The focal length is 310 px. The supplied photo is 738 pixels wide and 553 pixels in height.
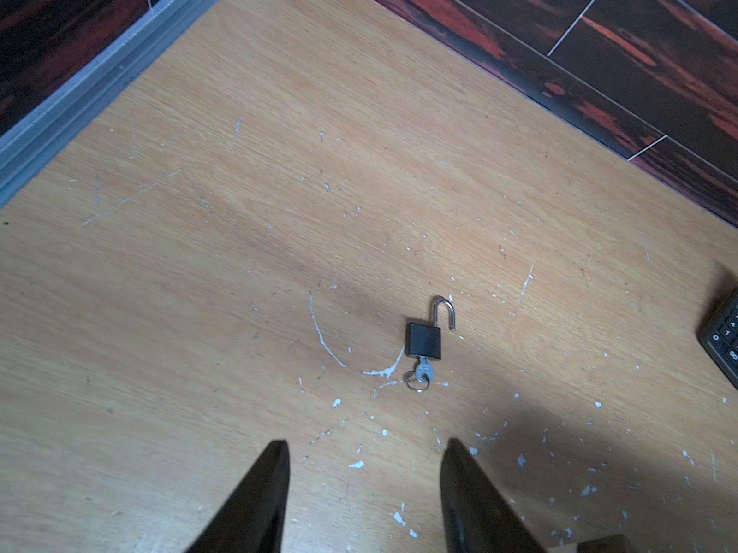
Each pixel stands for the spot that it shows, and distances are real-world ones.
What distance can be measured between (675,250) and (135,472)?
2.238 feet

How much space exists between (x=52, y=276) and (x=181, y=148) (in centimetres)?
14.0

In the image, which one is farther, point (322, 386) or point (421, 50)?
point (421, 50)

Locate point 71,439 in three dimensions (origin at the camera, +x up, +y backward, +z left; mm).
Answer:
(-98, -194, 192)

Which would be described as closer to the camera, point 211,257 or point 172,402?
point 172,402

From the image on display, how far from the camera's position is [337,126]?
0.351 m

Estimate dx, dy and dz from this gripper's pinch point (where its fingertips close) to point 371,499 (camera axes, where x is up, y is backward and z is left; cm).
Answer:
(-10.8, -14.2, -0.4)

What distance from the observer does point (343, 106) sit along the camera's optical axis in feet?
1.194

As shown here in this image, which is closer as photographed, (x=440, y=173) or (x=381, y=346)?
(x=381, y=346)

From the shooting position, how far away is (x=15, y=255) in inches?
8.55

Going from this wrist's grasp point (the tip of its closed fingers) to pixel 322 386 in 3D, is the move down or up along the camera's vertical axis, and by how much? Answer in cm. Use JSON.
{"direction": "down", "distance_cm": 3.2}

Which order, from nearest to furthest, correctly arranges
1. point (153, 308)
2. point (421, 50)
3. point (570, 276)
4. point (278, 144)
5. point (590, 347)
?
point (153, 308), point (278, 144), point (590, 347), point (570, 276), point (421, 50)

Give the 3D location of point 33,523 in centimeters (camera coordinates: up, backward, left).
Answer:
(-13.6, -17.6, 19.8)

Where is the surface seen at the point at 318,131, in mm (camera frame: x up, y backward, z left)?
(148, -340, 56)

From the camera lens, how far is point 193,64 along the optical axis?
0.319m

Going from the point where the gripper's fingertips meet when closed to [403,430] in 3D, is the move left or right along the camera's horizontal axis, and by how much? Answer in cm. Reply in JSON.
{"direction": "right", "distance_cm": 3.2}

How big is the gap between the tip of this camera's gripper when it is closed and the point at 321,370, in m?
0.168

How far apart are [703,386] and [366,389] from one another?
43.5 cm

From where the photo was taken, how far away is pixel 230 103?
31.7 centimetres

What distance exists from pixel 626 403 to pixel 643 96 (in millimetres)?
410

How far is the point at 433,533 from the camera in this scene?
24.0 cm

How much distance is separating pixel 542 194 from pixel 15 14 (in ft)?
1.822

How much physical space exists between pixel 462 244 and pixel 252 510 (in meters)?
0.319

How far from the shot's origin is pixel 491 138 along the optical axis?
1.398ft

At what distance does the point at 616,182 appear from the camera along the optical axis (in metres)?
0.481

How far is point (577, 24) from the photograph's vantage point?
420 millimetres

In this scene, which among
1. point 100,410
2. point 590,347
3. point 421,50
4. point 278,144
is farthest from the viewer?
point 421,50
